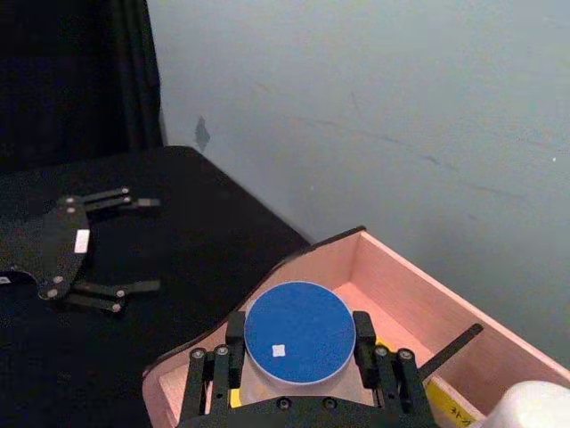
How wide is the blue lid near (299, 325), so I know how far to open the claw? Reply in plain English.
Around 4.5 cm across.
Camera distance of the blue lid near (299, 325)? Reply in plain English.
The blue lid near (299, 325) sits about 14.6 cm away.
